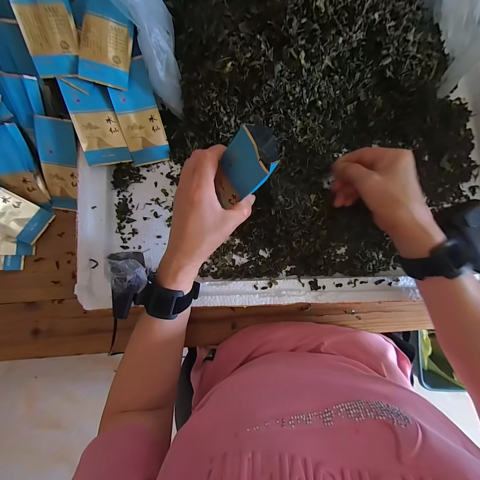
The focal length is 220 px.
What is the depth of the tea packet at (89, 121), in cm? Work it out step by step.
Edges: (78, 78), (110, 164)
Physical size ≈ 12.3 cm
Size in pixels = √((110 − 78)² + (164 − 78)²) = 92 px
Distance = focal length × physical size / size in pixels = 220 × 12.3 / 92 = 29.4 cm
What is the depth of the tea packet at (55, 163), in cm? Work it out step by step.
Edges: (53, 117), (63, 209)
Physical size ≈ 13.4 cm
Size in pixels = √((63 − 53)² + (209 − 117)²) = 93 px
Distance = focal length × physical size / size in pixels = 220 × 13.4 / 93 = 31.7 cm
